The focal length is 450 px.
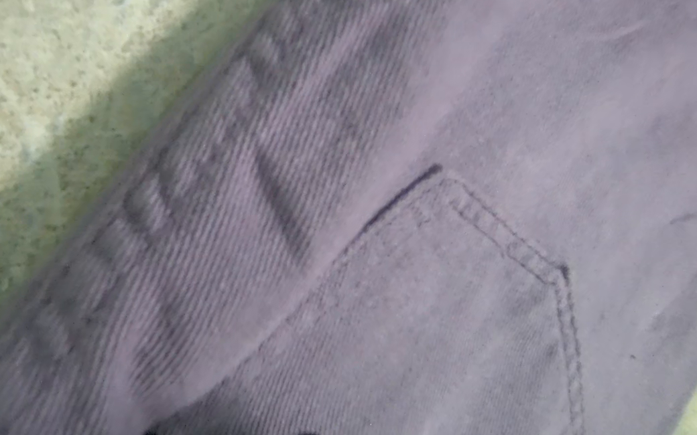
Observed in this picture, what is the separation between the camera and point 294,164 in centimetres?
8.8

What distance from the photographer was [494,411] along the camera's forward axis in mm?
147

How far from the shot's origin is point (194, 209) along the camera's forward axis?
7.9cm

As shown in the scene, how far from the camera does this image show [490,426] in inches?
5.82

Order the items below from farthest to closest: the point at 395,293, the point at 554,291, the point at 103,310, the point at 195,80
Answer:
1. the point at 554,291
2. the point at 395,293
3. the point at 195,80
4. the point at 103,310

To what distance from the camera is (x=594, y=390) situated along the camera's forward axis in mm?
178

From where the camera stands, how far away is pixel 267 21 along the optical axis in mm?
89

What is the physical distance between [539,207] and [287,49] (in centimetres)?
8.7

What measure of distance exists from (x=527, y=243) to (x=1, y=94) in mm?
135

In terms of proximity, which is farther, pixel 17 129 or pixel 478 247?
pixel 478 247

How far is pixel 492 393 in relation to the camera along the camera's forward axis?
0.14m

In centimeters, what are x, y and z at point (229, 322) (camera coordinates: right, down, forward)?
(-2.3, 1.9, 8.3)

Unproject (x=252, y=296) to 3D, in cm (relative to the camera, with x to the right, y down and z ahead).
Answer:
(-1.9, 1.4, 8.5)

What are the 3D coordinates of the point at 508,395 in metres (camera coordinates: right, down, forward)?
(0.043, 0.047, 0.149)

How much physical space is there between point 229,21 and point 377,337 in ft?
0.26

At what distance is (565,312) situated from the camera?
6.18 inches

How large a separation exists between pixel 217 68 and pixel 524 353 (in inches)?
4.59

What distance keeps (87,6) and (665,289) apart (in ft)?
0.69

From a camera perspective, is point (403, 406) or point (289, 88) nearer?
point (289, 88)

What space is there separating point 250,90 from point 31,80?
0.04m

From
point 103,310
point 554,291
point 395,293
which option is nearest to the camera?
point 103,310

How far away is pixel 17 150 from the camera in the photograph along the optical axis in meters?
0.07

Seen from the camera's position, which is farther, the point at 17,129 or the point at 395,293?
the point at 395,293
